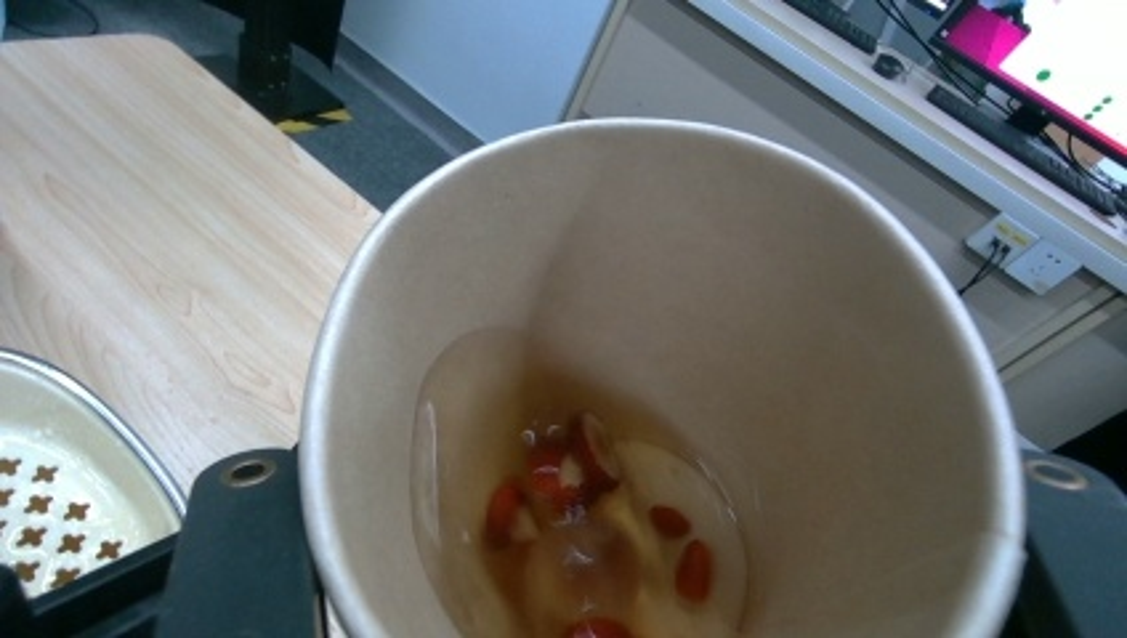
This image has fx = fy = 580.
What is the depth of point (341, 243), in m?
0.472
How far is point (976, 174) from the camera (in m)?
1.090
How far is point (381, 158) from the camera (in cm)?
155.6
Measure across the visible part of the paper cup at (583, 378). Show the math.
Actual span ≈ 7.8 cm
Opposite edges: (309, 378), (995, 378)
Span in the image = 995 - 309 = 686 px
